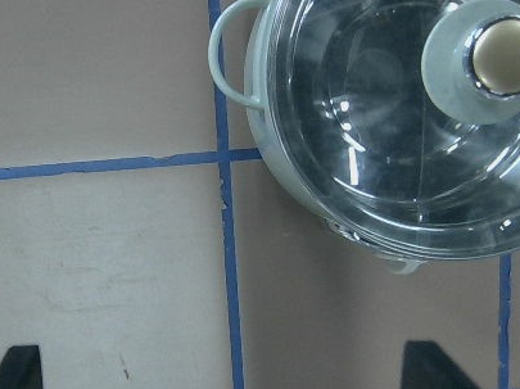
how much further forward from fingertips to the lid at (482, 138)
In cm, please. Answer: Approx. 31 cm
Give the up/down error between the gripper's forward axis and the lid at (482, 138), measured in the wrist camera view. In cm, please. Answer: Up: 3 cm
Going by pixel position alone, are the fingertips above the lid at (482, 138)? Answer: No
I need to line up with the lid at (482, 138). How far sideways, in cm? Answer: Right: 21 cm
